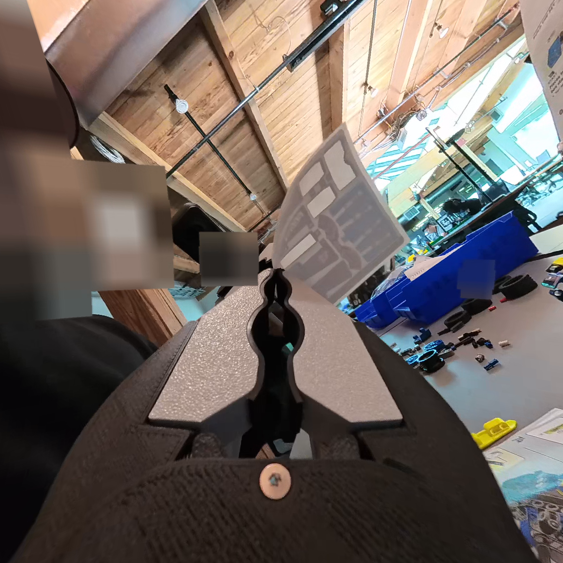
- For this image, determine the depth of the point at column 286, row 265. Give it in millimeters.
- 130mm
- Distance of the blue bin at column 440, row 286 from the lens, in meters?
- 0.606m
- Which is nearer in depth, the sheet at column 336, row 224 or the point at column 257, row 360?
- the point at column 257, row 360
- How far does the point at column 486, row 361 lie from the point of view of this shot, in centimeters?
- 32.0cm
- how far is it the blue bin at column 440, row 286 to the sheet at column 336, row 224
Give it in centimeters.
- 58.4cm
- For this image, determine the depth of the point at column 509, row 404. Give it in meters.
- 0.233m
